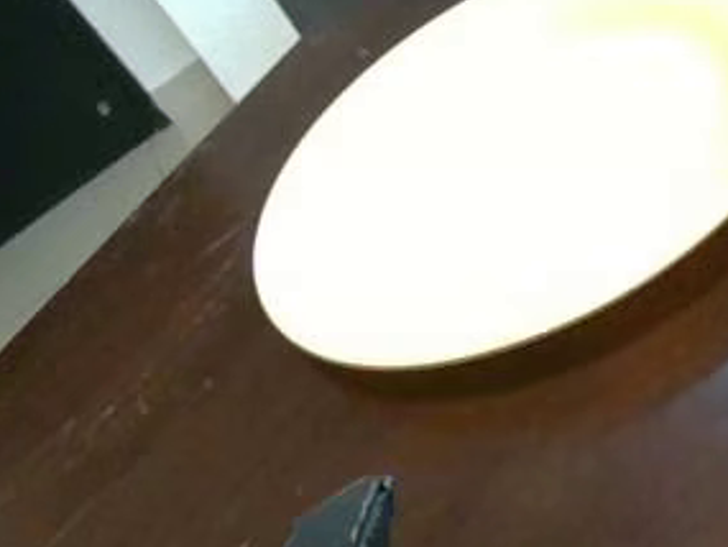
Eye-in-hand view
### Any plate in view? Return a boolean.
true

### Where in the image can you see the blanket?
no blanket visible

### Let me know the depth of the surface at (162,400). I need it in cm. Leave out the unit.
39.6

